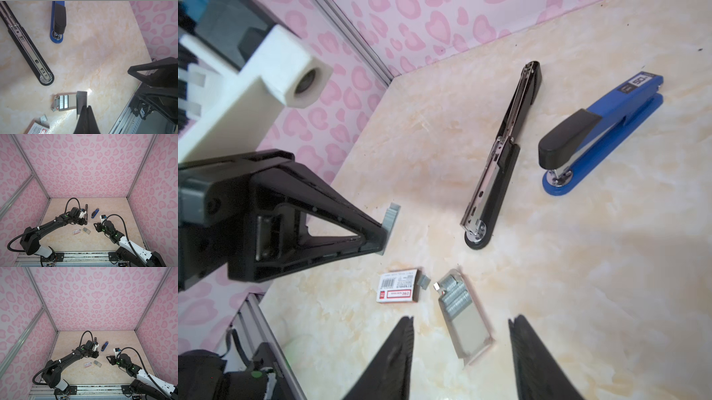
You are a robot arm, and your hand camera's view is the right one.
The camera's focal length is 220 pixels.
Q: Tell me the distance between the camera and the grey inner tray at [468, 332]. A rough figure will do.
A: Maybe 25 centimeters.
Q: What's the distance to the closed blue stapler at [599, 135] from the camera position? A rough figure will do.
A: I'd estimate 23 centimeters.
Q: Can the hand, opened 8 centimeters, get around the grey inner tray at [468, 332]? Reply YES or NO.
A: YES
